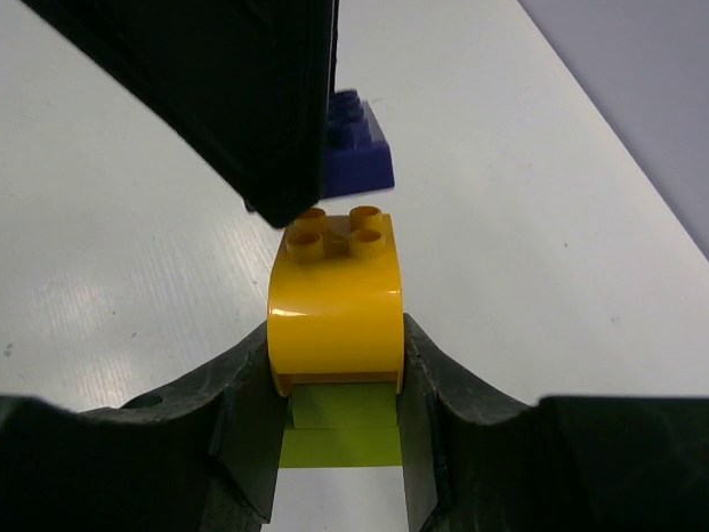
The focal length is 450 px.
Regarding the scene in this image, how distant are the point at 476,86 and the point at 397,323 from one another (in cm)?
45.7

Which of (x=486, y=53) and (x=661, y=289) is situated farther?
(x=486, y=53)

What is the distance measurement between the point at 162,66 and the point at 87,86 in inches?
16.44

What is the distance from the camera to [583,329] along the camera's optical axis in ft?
1.321

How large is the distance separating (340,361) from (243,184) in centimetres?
4.5

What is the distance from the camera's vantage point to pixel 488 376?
37.2cm

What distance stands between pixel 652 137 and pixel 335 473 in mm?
468

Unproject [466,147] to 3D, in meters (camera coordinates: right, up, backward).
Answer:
(0.114, 0.120, -0.454)

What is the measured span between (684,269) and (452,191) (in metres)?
0.253

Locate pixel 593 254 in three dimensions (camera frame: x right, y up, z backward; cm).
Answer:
(23.4, 1.2, -43.4)

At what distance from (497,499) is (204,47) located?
7.3cm

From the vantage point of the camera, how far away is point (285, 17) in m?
0.069

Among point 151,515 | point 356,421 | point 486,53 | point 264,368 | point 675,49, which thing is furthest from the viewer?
point 486,53

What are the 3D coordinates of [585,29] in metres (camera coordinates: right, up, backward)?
(0.262, 0.269, -0.501)

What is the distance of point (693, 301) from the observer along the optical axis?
435mm

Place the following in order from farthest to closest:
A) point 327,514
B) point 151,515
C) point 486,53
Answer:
point 486,53
point 327,514
point 151,515

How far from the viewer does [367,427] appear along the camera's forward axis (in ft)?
0.405

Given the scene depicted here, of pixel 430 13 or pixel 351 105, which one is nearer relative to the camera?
pixel 351 105

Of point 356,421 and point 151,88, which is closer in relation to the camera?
point 151,88

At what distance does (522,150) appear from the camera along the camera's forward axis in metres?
0.466

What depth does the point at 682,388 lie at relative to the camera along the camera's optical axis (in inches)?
15.69

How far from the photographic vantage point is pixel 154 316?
1.130 feet

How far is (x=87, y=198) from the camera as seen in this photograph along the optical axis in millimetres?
369
